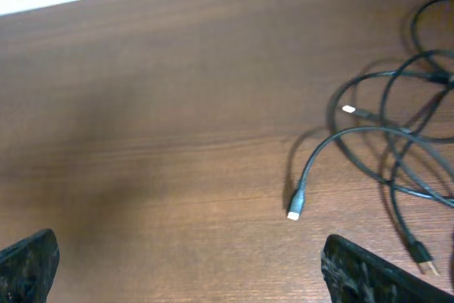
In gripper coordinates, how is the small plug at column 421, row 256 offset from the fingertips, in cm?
23.1 cm right, 14.0 cm down and 13.4 cm forward in the hand's frame.
